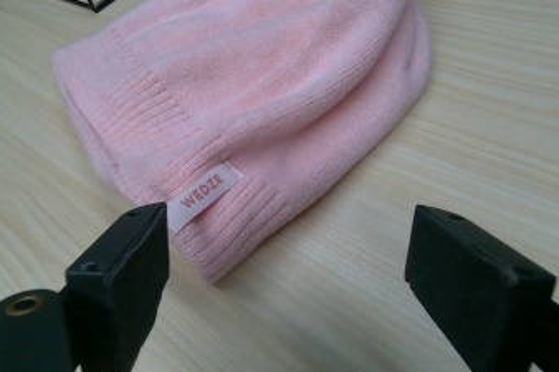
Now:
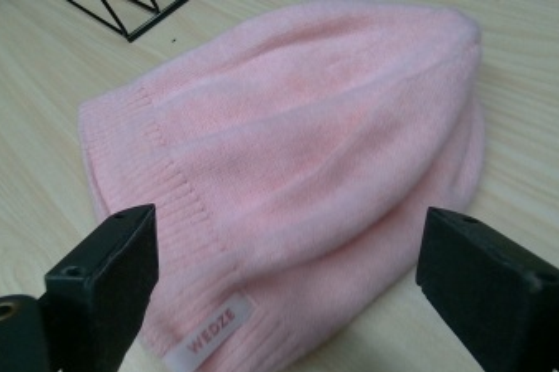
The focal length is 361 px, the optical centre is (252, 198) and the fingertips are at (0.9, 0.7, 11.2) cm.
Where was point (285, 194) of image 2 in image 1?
[258, 87]
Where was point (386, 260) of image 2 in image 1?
[356, 130]
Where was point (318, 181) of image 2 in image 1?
[287, 72]
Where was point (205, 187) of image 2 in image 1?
[183, 94]
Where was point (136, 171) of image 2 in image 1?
[115, 86]
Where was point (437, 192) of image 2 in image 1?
[394, 74]
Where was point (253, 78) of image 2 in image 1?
[218, 11]
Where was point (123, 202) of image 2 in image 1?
[104, 115]
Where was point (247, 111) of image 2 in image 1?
[215, 33]
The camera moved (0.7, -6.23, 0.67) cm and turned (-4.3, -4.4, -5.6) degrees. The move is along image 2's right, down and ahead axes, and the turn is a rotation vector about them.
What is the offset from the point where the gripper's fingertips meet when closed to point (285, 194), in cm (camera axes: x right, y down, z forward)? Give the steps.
Same point in image 1: (258, 87)
Lens distortion: small
With the camera's turn undone = (258, 87) rotated by (4.3, 4.4, 5.6) degrees = (299, 58)
Parallax in y = 58 − 194 = -136 px
Pixels from centre = 58 − 198 = -140 px
Depth = (focal length × move down − pixels from centre × move ahead) / parallax = (361 × (-6.23) − (-140) × 0.67) / (-136) = (-2249.03 − (-93.8)) / (-136) = -2155.23 / (-136) = 15.8 cm
Right of the camera = (x − centre x) × depth / focal length = (285 − 252) × 15.8 / 361 = 1.4 cm
Down from the camera = (y − centre y) × depth / focal length = (194 − 198) × 15.8 / 361 = -0.2 cm
Offset = (right, down, depth) − fingertips = (1.4, -0.2, 15.8) − (0.9, 0.7, 11.2) = (0.5, -0.9, 4.6) cm
Is that point where the fingertips would close? no
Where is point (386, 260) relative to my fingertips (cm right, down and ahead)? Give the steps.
Same point in image 1: (356, 130)
Lens distortion: small
With the camera's turn undone = (356, 130) rotated by (4.3, 4.4, 5.6) degrees = (397, 112)
Parallax in y = 112 − 260 = -148 px
Pixels from centre = 112 − 198 = -86 px
Depth = (focal length × move down − pixels from centre × move ahead) / parallax = (361 × (-6.23) − (-86) × 0.67) / (-148) = (-2249.03 − (-57.62)) / (-148) = -2191.41 / (-148) = 14.8 cm
Right of the camera = (x − centre x) × depth / focal length = (386 − 252) × 14.8 / 361 = 5.5 cm
Down from the camera = (y − centre y) × depth / focal length = (260 − 198) × 14.8 / 361 = 2.5 cm
Offset = (right, down, depth) − fingertips = (5.5, 2.5, 14.8) − (0.9, 0.7, 11.2) = (4.6, 1.8, 3.6) cm
Is that point where the fingertips would close? no
